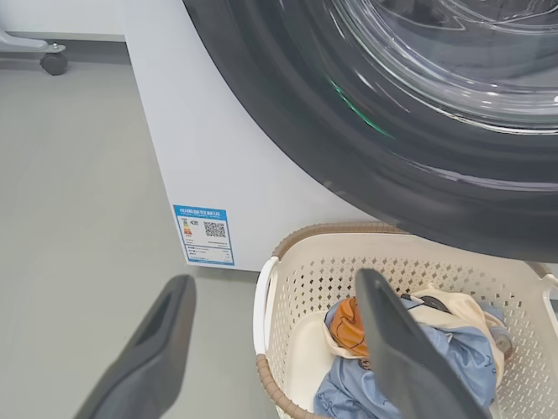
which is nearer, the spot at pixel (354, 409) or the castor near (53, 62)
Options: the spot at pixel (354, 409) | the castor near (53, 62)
the spot at pixel (354, 409)
